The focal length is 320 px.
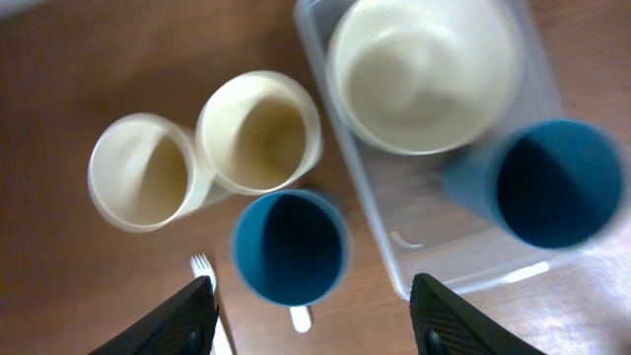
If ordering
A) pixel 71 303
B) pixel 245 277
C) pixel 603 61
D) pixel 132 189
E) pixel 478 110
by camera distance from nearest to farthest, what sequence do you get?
pixel 245 277 < pixel 132 189 < pixel 478 110 < pixel 603 61 < pixel 71 303

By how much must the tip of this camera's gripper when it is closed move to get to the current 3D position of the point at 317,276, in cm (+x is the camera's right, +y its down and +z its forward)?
(0.2, 5.5, 19.4)

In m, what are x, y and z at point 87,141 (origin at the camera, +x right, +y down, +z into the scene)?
(-0.320, -0.051, 0.443)

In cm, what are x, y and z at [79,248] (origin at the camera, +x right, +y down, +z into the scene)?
(-33.8, 10.1, 45.1)

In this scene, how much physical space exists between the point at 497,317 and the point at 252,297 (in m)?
0.308

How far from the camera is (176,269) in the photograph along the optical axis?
0.435 meters

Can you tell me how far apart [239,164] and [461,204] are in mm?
265

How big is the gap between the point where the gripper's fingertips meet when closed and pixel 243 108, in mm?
234

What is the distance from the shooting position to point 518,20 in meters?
0.370

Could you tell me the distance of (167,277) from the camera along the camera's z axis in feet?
1.433

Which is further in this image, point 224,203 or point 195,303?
point 224,203

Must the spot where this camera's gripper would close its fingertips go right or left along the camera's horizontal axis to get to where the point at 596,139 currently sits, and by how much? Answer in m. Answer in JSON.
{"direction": "right", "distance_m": 0.192}

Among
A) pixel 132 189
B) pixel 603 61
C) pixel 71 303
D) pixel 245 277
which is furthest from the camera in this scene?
pixel 71 303

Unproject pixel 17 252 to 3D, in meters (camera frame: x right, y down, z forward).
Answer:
(-0.437, 0.109, 0.463)

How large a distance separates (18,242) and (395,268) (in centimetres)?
53.8

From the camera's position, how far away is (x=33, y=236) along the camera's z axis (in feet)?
1.506

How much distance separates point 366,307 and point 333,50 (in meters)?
0.307

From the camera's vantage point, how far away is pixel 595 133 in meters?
0.213

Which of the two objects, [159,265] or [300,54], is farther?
[159,265]

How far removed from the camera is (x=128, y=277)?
444 mm

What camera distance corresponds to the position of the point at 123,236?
0.442m

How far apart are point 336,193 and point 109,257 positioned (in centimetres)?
33.2

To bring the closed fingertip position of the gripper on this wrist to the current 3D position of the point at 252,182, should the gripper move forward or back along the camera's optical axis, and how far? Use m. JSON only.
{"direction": "forward", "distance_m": 0.168}

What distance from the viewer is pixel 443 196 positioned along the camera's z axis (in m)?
0.388

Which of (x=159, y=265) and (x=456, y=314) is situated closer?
(x=456, y=314)

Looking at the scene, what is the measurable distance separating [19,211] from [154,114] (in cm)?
25.4

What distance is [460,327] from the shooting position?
65 millimetres
